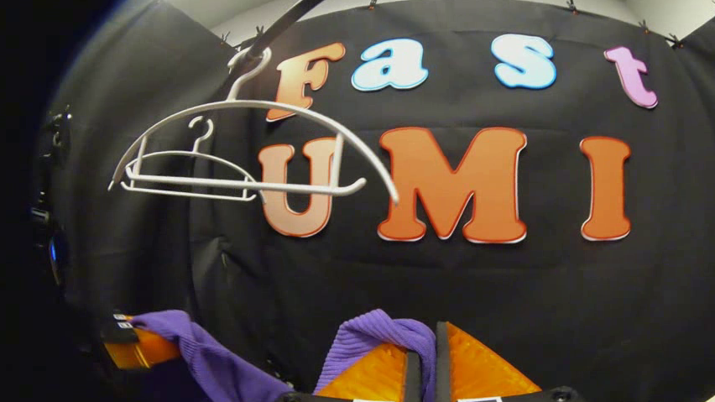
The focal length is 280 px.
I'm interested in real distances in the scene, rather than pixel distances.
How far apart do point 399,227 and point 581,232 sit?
0.48m

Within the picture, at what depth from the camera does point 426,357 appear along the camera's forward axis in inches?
3.88

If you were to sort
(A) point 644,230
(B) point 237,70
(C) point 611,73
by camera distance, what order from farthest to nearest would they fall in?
(C) point 611,73 → (A) point 644,230 → (B) point 237,70

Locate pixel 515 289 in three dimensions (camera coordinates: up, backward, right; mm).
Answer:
(-258, -554, 386)

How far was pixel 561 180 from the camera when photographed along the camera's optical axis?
0.53m

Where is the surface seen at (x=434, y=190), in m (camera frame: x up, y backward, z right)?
(0.030, -0.663, 0.194)

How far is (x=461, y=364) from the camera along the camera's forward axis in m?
0.09

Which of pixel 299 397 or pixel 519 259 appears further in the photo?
pixel 519 259

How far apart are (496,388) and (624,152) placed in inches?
32.12

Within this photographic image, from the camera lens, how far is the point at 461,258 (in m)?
0.62

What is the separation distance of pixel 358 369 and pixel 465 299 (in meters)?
0.61

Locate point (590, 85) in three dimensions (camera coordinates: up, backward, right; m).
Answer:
(0.419, -0.503, 0.659)

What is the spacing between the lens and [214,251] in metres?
0.93

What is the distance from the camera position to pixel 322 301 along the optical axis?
2.518 ft

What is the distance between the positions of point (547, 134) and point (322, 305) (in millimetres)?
857

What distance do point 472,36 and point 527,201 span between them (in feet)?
2.09

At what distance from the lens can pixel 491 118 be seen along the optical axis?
62.2cm

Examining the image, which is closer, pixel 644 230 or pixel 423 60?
pixel 644 230

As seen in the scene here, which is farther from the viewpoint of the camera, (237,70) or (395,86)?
(395,86)

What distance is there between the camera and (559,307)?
497 mm

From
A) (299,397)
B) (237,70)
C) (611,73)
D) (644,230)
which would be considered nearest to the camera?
(299,397)

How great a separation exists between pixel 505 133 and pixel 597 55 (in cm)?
53.4

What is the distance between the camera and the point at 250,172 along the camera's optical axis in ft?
3.08
